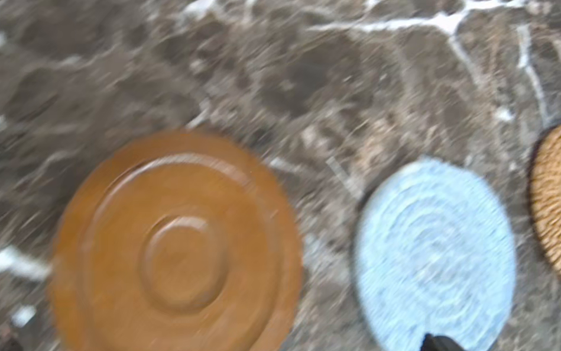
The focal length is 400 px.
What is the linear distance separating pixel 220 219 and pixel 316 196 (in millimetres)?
57

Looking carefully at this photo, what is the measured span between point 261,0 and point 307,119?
0.211 ft

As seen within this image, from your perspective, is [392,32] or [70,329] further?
[392,32]

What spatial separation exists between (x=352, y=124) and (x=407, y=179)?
4.1 cm

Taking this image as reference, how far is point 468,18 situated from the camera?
0.890 feet

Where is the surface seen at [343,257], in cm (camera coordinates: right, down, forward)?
(3.1, 3.8, 21.9)

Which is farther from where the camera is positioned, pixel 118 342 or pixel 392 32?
pixel 392 32

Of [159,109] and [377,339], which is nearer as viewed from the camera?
[159,109]

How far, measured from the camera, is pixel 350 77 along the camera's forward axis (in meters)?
0.23

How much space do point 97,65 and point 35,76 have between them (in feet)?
0.09

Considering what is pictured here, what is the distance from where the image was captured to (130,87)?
0.17 metres

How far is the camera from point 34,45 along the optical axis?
15.4cm

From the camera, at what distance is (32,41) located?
0.15 metres

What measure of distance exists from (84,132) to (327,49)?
13.4 centimetres

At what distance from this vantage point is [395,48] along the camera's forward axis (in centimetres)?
24.3

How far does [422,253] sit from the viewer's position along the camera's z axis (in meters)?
0.23

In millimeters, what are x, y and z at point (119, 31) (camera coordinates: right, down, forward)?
(-75, -63, 171)

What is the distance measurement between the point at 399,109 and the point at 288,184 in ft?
0.27

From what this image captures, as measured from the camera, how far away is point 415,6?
252mm

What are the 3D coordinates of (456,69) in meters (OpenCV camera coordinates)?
(0.108, -0.064, 0.263)

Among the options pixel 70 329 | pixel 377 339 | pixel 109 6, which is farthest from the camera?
pixel 377 339

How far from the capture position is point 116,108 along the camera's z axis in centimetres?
17.0

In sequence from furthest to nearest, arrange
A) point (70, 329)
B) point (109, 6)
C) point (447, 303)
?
point (447, 303) → point (109, 6) → point (70, 329)
